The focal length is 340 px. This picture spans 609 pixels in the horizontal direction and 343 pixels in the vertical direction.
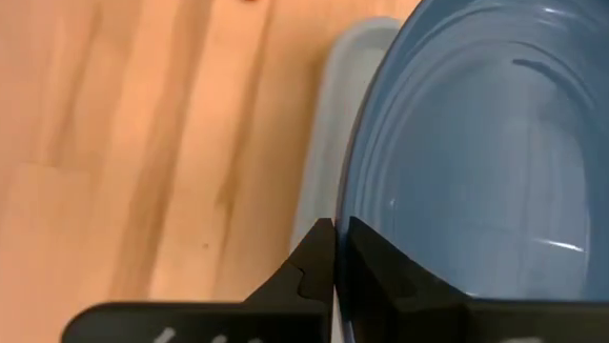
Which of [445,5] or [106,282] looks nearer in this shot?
[445,5]

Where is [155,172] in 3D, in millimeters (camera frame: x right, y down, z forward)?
(-104, 0, 237)

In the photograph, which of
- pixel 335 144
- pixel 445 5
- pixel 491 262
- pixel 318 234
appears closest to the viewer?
pixel 318 234

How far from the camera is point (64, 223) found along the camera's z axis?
21.4 cm

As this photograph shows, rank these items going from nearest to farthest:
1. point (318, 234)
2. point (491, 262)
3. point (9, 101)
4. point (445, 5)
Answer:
point (318, 234), point (445, 5), point (491, 262), point (9, 101)

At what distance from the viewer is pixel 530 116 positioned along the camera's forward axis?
0.507 ft

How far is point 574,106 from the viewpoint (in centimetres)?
16.1

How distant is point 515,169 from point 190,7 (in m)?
0.235

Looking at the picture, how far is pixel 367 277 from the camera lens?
0.070 meters

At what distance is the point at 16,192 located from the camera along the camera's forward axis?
0.204m

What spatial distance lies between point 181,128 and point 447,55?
0.182m

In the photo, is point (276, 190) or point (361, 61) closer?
point (276, 190)

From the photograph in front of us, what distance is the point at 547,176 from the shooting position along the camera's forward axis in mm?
159

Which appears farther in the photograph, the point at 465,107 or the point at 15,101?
the point at 15,101

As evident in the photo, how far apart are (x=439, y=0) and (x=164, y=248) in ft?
0.721

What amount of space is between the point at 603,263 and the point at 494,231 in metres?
0.063

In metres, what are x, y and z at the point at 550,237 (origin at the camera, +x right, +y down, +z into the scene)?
(0.115, 0.031, 0.159)

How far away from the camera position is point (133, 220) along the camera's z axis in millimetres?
230

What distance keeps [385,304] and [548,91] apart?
150 millimetres

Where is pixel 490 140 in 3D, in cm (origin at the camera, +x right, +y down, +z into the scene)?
(8.1, -1.3, 14.8)

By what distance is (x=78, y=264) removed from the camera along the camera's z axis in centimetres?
21.6

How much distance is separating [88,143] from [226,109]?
9.5 cm

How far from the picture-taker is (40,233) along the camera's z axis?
0.208 meters
